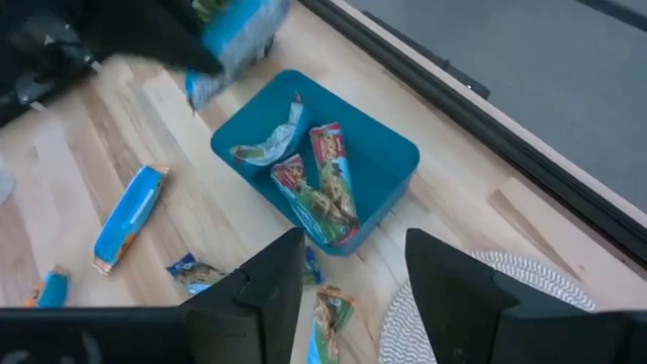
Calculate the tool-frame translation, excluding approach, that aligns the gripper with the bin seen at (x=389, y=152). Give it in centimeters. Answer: 5.5 cm to the right, 3.1 cm down
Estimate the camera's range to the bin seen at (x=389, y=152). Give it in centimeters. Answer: 33.3 cm
